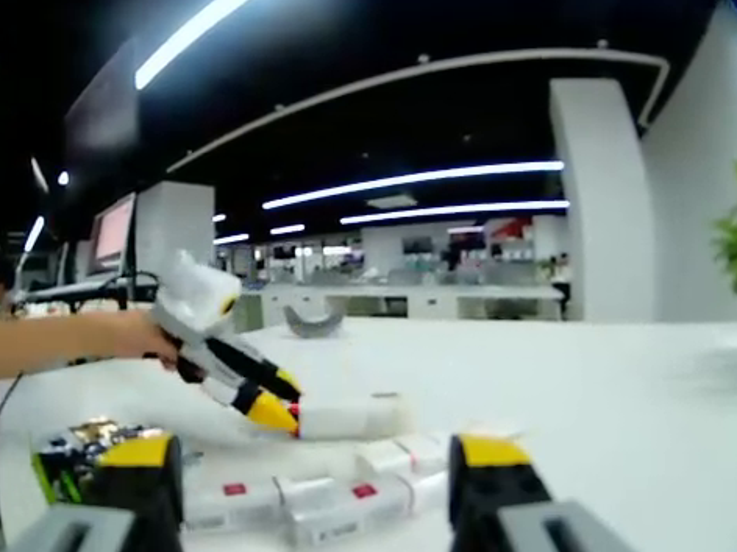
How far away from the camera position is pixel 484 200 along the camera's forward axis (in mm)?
5009

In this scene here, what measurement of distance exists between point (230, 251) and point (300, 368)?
4.841m

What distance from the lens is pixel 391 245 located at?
5.330m

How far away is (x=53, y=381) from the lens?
1.197ft

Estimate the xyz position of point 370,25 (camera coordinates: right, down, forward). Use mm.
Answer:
(115, -1982, 2038)

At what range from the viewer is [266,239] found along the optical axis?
5145mm

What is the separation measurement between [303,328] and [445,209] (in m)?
4.690

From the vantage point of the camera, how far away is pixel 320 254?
200.84 inches

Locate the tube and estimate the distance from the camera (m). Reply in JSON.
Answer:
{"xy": [352, 417], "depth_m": 0.309}

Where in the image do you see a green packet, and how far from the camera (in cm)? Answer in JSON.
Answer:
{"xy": [83, 448], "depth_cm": 19.9}

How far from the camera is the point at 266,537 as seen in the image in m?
0.156

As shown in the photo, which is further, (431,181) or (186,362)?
(431,181)

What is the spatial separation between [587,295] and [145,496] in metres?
2.763

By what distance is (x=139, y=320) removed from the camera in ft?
0.889

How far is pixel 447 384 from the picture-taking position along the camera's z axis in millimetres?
509

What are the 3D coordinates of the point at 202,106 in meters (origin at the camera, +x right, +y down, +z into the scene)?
(-1.690, -1.875, 2.851)

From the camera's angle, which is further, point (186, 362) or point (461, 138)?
point (461, 138)

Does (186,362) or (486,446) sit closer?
(486,446)

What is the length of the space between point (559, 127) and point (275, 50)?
8.496ft
